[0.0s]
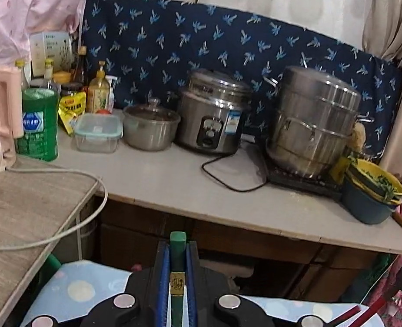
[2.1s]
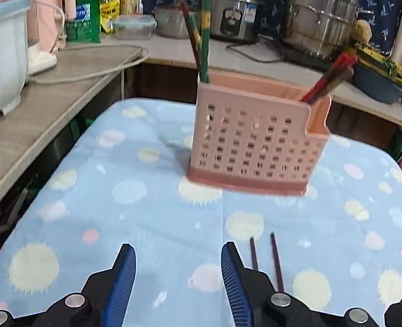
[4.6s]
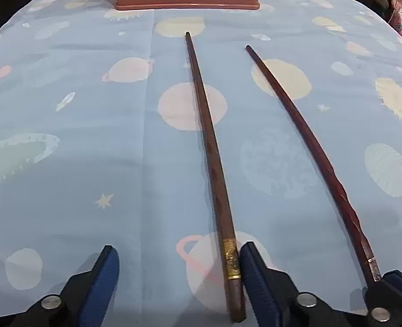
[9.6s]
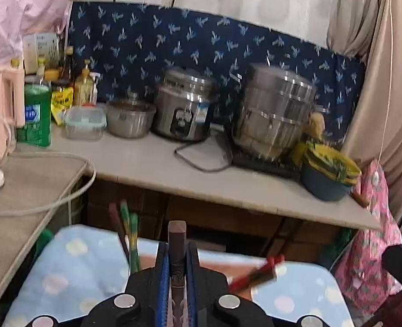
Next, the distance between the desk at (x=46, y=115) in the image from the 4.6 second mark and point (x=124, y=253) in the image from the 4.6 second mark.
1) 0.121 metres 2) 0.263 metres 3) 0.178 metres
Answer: 1
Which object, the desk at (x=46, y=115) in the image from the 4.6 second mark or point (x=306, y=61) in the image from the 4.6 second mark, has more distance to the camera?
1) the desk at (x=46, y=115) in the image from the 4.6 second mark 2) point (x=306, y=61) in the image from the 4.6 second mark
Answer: 2
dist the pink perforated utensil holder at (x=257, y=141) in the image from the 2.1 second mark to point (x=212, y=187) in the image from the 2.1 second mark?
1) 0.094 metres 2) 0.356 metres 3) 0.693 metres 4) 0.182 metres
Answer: 1
